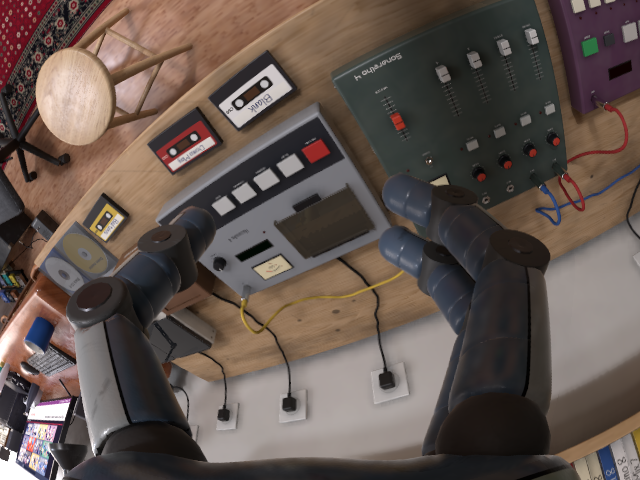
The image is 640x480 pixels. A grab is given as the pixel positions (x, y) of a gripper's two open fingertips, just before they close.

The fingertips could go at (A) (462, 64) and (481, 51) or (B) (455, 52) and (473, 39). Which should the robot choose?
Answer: A

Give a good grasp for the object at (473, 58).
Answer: [[460, 63], [483, 54]]

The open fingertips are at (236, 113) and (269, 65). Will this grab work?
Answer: No

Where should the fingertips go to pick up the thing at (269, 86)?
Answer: [[235, 65], [269, 114]]

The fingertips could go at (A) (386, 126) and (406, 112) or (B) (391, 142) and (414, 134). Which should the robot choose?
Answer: A

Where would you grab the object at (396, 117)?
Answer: [[384, 125], [409, 114]]

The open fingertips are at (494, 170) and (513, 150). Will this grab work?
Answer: Yes

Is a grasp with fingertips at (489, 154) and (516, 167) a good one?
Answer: Yes

